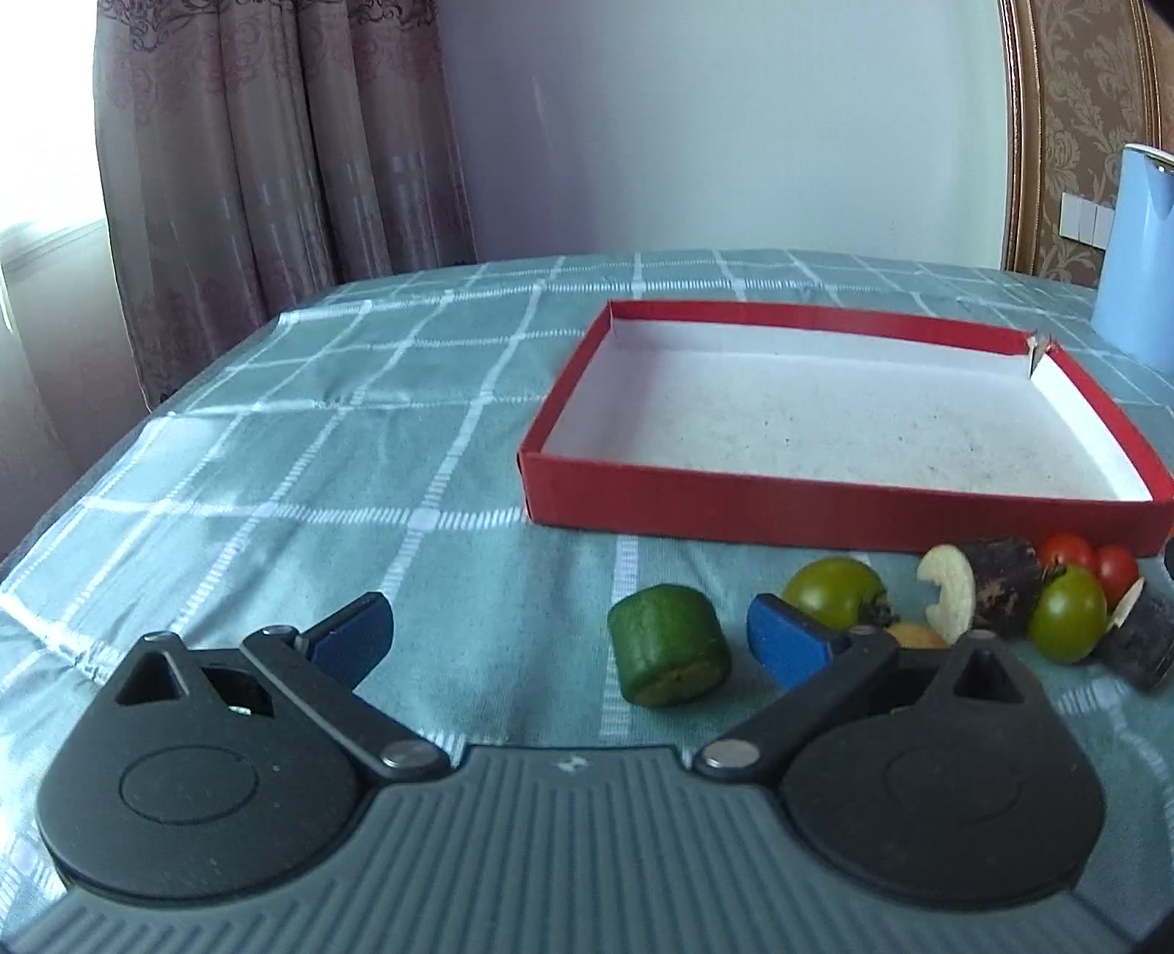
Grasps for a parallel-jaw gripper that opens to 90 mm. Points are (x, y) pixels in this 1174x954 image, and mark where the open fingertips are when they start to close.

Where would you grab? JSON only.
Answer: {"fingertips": [[576, 669], [753, 641]]}

